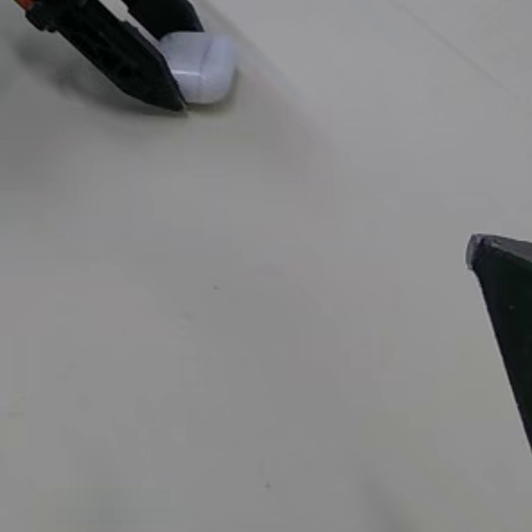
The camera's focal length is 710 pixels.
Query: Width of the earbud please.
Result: About 33 mm
